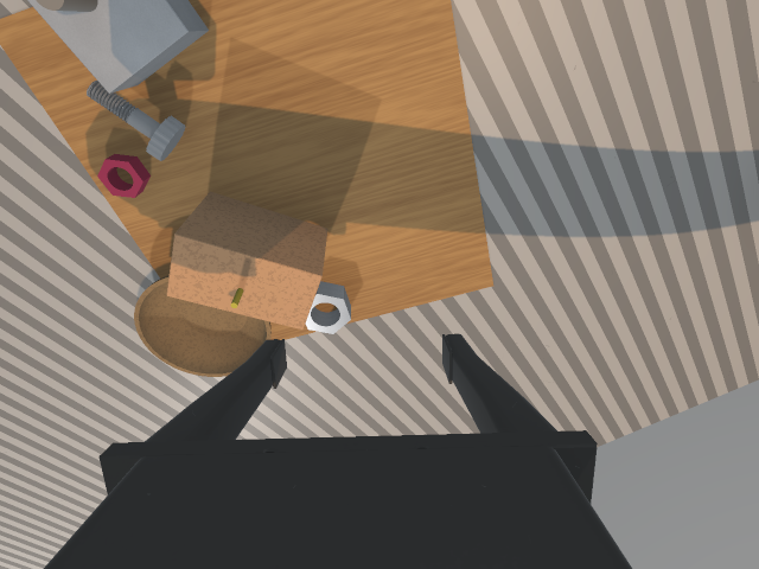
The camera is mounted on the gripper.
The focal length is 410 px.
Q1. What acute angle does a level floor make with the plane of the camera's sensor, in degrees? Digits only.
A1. 33

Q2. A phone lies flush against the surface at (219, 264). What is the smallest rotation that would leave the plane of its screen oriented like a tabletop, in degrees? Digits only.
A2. 0

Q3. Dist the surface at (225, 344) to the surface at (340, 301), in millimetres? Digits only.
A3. 120

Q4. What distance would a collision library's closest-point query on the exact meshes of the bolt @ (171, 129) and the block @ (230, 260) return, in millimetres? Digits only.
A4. 34

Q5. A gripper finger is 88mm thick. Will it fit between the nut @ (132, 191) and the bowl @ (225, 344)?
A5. No.

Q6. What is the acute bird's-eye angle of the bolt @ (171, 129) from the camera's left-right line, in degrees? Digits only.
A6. 40

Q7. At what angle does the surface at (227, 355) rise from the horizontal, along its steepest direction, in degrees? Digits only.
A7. 45

